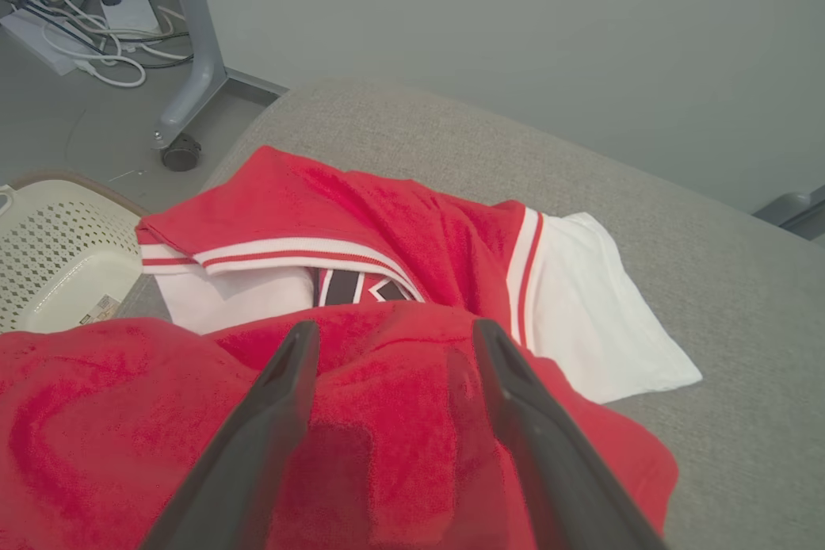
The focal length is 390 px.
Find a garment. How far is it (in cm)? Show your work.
Location: (504, 262)
Endpoints: (140, 223), (650, 312)
Size in the image = sqrt((650 - 140)^2 + (312 - 223)^2) = 518 px
Physical size ≈ 29.0 cm
Distance = focal length * physical size / size in the image = 390 * 29.0 / 518 = 21.8 cm
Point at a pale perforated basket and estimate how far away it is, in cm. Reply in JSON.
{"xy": [40, 274], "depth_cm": 51.7}
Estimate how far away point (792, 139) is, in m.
0.478
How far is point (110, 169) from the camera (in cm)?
64.4
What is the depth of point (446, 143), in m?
0.297
